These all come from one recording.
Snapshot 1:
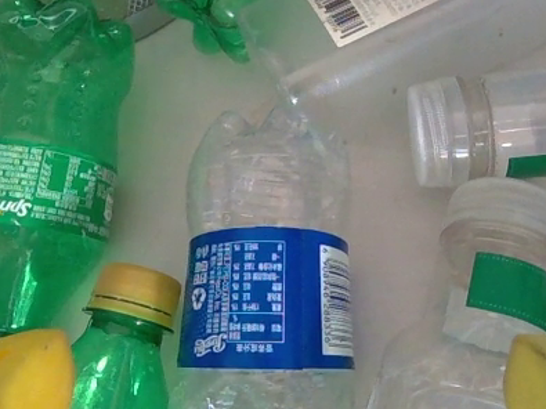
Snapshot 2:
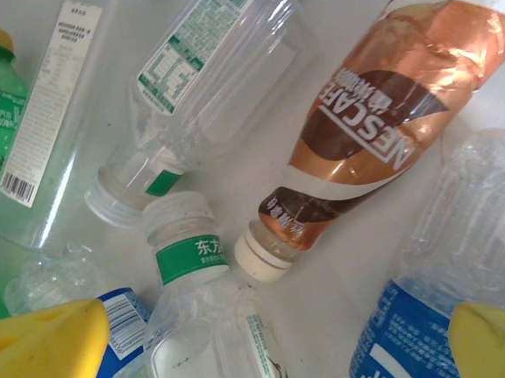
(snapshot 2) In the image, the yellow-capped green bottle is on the left.
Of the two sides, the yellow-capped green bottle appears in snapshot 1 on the left.
